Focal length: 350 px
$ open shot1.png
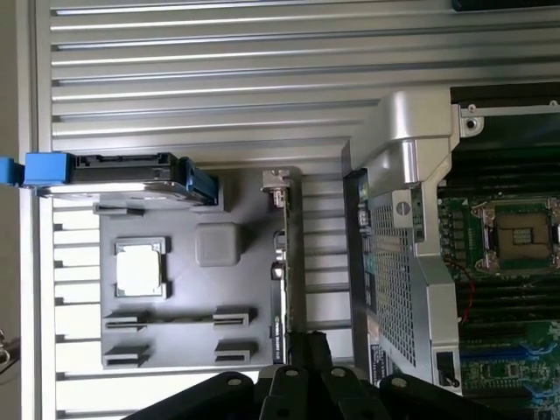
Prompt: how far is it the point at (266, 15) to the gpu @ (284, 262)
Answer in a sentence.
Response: It's about 0.28m.

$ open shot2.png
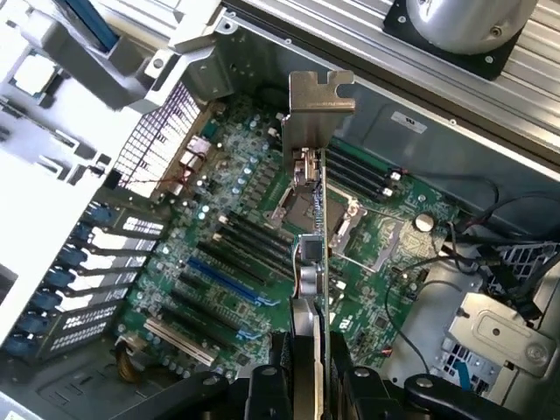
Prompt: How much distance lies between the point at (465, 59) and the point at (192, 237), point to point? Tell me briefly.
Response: Approximately 0.40m.

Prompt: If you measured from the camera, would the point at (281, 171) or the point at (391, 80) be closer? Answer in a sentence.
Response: Pretty sure it's the point at (391, 80).

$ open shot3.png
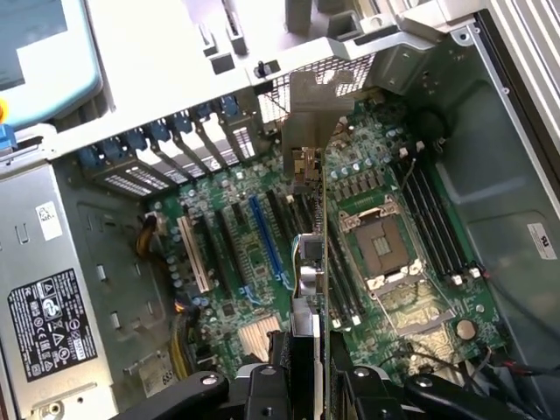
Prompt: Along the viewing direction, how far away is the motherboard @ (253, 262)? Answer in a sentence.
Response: It's roughly 0.38m from the lens.

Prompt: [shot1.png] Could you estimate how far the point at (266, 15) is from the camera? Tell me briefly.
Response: Approximately 0.39m.

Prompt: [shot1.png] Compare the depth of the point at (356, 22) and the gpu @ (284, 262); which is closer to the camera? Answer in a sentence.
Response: That would be the gpu @ (284, 262).

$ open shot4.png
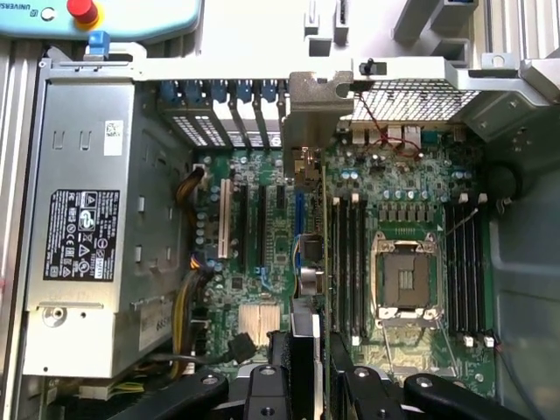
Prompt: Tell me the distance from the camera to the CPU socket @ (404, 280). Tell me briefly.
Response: 0.37m.

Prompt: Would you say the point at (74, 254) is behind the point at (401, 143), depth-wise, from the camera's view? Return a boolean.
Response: False

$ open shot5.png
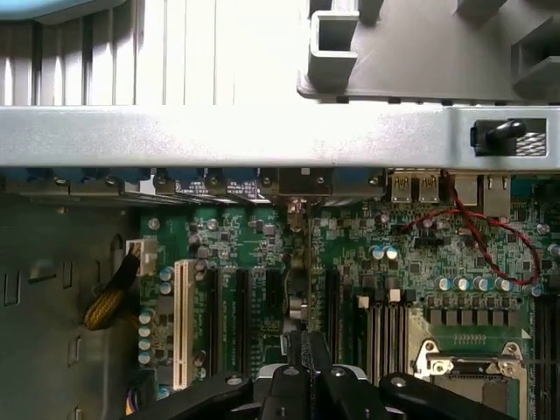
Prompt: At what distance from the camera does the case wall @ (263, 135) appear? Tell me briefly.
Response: Looks like 0.09m.

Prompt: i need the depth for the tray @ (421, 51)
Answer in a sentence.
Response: It's 0.25m away.

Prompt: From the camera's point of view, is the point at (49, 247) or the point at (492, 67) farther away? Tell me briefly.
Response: Farther: the point at (492, 67)

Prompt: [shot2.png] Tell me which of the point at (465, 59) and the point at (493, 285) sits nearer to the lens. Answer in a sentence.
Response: The point at (493, 285) sits closer.

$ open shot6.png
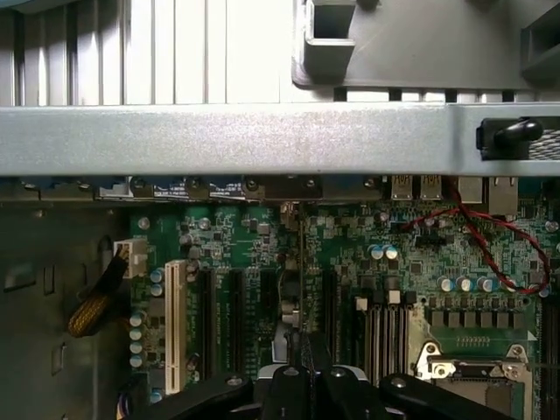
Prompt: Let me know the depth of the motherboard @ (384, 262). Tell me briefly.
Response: Looks like 0.23m.

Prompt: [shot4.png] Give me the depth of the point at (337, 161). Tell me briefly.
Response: Roughly 0.39m.

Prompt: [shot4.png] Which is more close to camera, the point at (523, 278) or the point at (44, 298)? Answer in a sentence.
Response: The point at (44, 298) is the nearer one.

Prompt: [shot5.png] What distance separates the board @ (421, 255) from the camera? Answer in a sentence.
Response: It's 0.24m away.

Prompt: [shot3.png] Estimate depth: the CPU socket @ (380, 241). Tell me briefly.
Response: Approximately 0.38m.

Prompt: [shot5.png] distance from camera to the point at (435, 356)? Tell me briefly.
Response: Close to 0.23m.

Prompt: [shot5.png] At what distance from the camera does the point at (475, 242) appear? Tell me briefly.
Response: About 0.24m.

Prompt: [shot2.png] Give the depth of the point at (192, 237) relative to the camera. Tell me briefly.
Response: Close to 0.40m.

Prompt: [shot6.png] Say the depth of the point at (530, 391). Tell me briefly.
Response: Somewhere near 0.22m.

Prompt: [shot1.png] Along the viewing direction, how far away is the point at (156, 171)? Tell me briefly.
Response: Depth: 0.22m.

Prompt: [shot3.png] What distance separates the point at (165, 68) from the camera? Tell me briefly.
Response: 0.43m or so.

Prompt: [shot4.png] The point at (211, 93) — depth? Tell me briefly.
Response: Roughly 0.28m.

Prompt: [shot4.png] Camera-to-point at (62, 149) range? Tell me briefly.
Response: Approximately 0.25m.

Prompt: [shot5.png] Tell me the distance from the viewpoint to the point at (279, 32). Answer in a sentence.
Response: It's about 0.26m away.

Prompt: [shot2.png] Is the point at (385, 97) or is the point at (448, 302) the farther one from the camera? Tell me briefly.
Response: Probably the point at (448, 302).

